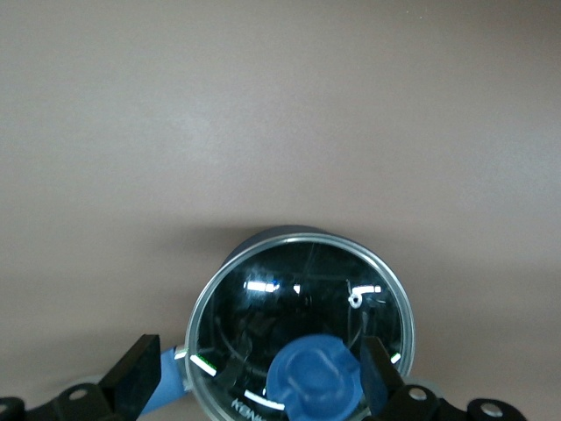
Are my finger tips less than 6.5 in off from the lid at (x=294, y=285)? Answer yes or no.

yes

